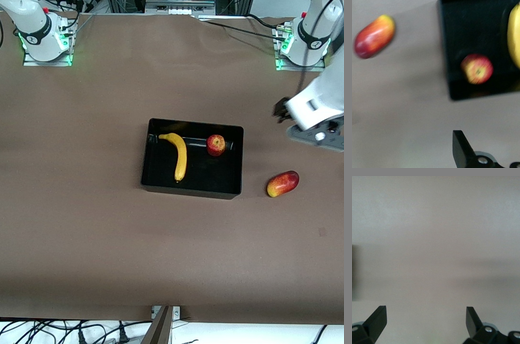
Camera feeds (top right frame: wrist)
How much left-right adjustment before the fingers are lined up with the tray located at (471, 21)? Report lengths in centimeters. 16.3 centimeters right
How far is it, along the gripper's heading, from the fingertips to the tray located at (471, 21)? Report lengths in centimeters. Approximately 31.6 centimeters
